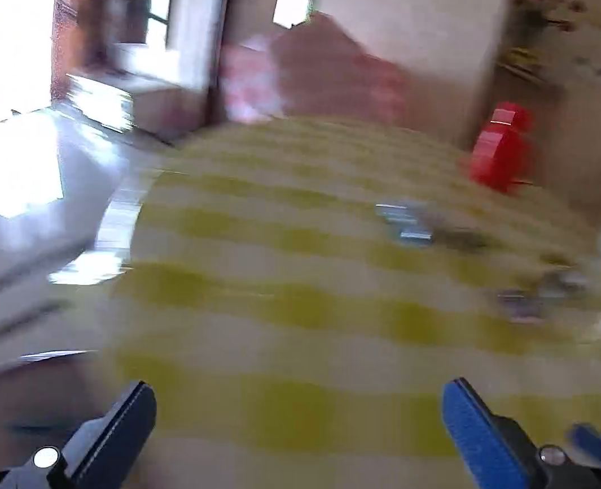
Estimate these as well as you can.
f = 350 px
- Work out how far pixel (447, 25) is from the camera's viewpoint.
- Its depth is about 3.9 feet.
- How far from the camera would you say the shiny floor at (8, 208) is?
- Somewhere near 5.5 feet.
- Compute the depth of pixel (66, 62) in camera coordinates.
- That's 11.3 feet.
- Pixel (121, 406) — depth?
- About 0.3 feet from the camera.
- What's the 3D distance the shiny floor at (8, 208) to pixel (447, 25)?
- Just about 8.8 feet.
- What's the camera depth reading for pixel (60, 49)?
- Around 10.8 feet.
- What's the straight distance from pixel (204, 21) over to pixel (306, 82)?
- That's roughly 5.7 feet.
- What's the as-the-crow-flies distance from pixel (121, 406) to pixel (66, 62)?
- Best guess: 17.3 feet.
